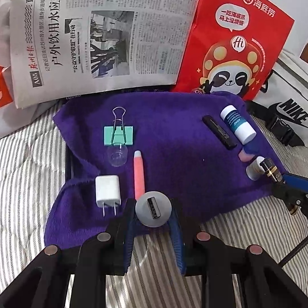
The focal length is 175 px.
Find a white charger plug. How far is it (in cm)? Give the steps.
Pixel: (107, 189)
Edge pixels: (95, 196), (120, 195)
Span in the image = √((120 − 95)² + (196 − 195)²) = 25 px
True span ≈ 2.6 cm
Distance from the camera = focal length × true span ÷ span in the image = 175 × 2.6 ÷ 25 = 18.2 cm
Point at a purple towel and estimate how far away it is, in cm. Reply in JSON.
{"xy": [178, 155], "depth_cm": 25.8}
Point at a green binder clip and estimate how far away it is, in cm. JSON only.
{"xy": [118, 135], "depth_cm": 24.4}
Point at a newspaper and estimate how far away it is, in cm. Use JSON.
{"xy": [104, 32], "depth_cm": 19.1}
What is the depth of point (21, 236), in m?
0.155
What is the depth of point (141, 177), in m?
0.209
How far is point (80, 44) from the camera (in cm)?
18.4
